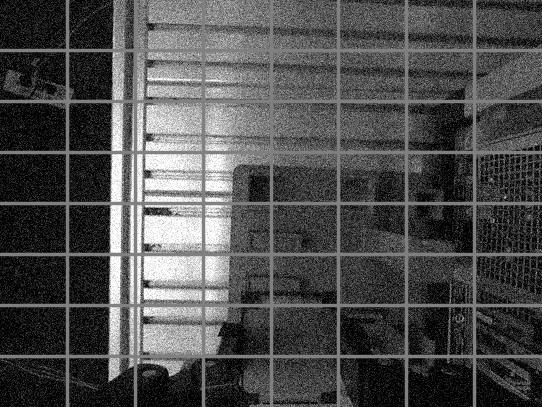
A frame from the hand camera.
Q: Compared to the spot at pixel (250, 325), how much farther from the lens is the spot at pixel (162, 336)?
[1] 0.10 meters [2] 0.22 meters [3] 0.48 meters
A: [2]
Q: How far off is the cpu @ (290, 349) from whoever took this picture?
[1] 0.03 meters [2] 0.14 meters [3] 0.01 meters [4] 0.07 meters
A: [2]
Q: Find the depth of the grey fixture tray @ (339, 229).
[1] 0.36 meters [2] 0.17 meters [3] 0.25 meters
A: [1]
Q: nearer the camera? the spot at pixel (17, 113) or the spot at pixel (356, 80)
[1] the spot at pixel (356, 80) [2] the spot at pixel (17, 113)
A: [1]
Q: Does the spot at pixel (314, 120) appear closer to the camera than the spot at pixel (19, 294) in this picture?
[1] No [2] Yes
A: [2]
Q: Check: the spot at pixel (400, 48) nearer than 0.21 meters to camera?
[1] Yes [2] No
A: [2]
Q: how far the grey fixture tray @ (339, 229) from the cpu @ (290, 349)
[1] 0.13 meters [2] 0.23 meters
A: [2]
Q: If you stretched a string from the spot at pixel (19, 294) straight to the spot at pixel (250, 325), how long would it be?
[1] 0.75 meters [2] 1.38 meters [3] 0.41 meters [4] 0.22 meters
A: [2]
